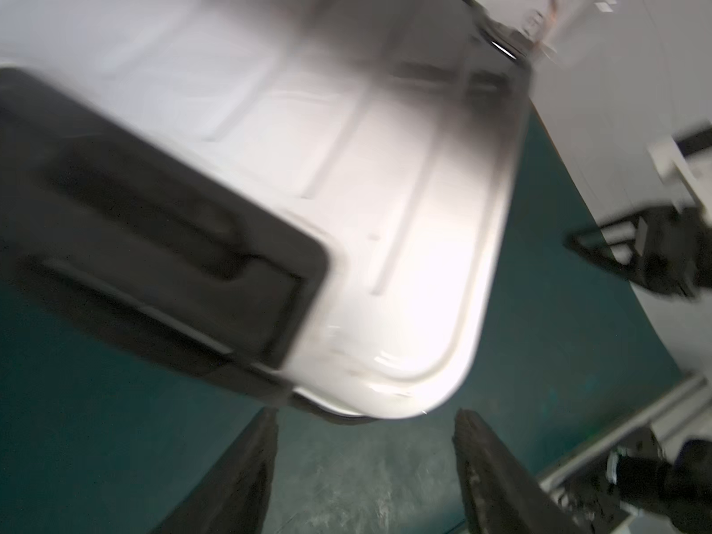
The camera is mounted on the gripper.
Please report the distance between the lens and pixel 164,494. Roughly 28.6 centimeters.
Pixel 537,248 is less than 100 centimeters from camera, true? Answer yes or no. Yes
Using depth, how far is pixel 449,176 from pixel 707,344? It's about 65.2 centimeters.
